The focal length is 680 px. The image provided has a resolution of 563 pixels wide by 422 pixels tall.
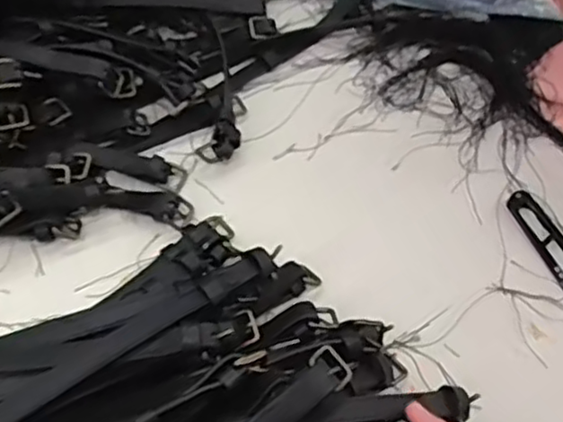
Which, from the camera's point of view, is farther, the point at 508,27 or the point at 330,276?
the point at 508,27

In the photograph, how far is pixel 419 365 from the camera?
0.41 meters

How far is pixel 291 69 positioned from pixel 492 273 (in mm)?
226

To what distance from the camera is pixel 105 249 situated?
46.1 cm

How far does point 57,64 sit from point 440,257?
296 mm

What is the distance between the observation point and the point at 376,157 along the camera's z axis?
0.50m

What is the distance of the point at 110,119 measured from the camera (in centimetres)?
50.3

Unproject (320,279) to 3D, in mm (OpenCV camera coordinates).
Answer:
(25, 45, 444)

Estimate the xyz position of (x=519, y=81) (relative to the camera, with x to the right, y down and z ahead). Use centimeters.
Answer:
(18.3, -10.0, 52.0)

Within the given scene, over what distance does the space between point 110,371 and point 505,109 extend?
33.4 centimetres

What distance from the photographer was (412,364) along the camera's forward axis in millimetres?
415

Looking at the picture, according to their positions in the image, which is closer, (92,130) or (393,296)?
(393,296)

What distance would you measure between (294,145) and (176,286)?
6.65 inches

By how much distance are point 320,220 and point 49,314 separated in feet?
0.62

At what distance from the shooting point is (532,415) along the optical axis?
0.40 m

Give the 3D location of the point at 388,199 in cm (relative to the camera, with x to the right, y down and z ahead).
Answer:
(7.6, -0.8, 48.7)

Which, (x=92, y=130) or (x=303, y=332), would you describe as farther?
(x=92, y=130)

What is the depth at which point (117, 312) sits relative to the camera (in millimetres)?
376

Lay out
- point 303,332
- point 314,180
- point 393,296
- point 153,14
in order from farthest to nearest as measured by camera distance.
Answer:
point 153,14 → point 314,180 → point 393,296 → point 303,332

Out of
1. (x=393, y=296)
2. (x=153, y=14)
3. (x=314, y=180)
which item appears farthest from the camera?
(x=153, y=14)

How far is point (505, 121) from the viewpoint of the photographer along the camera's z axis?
1.623ft

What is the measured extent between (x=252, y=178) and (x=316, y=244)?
70 millimetres

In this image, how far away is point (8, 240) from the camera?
0.46 metres
